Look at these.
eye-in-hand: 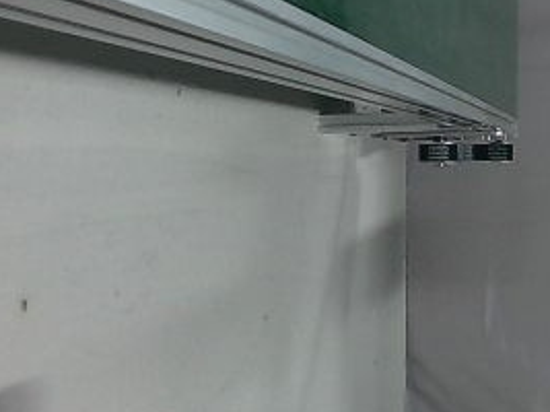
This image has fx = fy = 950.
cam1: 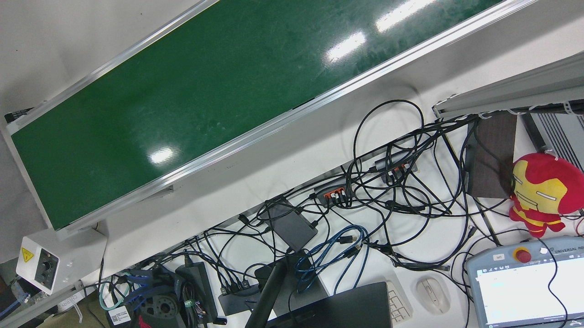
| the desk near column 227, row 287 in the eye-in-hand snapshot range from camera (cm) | 81.2 |
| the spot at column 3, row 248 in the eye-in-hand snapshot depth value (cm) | 52.8 |
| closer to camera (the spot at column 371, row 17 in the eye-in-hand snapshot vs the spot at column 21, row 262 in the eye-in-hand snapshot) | spot at column 371, row 17 in the eye-in-hand snapshot |
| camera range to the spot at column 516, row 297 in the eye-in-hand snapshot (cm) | 142.0 |
